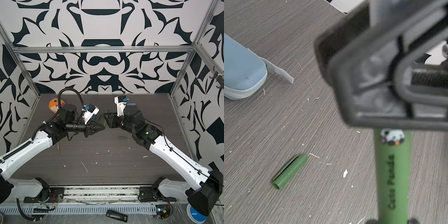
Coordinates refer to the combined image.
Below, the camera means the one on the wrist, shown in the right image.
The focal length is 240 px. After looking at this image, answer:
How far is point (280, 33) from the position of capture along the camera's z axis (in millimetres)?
527

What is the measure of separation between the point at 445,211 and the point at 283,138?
30.6 centimetres

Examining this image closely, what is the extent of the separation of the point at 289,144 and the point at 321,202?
9.8cm

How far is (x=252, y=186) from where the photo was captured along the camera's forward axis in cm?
35.4

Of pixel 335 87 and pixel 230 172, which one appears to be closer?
pixel 335 87

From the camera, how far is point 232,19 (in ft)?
1.678

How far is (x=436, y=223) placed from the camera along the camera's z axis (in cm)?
38.6

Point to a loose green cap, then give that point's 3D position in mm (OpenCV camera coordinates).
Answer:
(290,170), at (-60, 78, 366)

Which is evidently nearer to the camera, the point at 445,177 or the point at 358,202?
the point at 358,202

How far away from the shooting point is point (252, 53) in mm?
425

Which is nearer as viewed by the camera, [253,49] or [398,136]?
[398,136]

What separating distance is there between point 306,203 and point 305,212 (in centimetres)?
1.1

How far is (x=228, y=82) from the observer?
0.390 metres

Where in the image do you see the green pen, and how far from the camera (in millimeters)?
[393,184], 74 millimeters

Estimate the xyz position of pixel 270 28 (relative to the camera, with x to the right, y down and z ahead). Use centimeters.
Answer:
(-13.0, -16.4, 52.7)

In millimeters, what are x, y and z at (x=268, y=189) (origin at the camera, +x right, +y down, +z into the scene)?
(-86, 98, 355)

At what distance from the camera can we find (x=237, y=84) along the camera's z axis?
0.391 m

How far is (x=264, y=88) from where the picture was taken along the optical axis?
44.2cm

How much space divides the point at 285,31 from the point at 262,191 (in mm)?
320
